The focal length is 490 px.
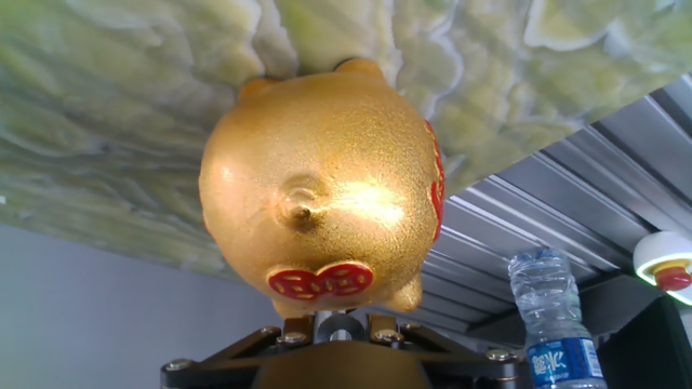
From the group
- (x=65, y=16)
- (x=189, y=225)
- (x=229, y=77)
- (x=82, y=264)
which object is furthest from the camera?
(x=82, y=264)

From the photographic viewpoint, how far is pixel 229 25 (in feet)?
0.834

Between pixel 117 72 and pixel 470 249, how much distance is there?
0.351 metres

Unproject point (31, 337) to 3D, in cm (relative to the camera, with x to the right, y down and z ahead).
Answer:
(-33.0, 15.4, 50.9)

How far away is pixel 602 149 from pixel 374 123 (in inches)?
8.64

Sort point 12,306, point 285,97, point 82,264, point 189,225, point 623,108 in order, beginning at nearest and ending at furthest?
point 285,97 → point 623,108 → point 189,225 → point 12,306 → point 82,264

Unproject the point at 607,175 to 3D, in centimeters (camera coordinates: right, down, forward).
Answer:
(20.2, -1.1, 38.4)

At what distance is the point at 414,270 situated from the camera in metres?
0.262

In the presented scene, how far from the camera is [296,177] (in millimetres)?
208

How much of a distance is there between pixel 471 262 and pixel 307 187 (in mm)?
351

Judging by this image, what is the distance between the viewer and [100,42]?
0.262 m

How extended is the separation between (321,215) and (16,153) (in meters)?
0.259

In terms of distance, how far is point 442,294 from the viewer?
1.943 feet

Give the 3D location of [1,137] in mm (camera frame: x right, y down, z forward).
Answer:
(-231, -35, 326)

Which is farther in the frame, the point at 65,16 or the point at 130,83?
the point at 130,83

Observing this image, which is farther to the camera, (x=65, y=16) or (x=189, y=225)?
(x=189, y=225)

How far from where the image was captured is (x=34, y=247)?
499 mm

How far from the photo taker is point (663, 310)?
0.454 metres

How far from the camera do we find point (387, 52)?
0.271 meters

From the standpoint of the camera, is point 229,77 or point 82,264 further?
point 82,264

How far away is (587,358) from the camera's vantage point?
425 millimetres

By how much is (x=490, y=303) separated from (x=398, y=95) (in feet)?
1.453

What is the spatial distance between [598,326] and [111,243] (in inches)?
22.69
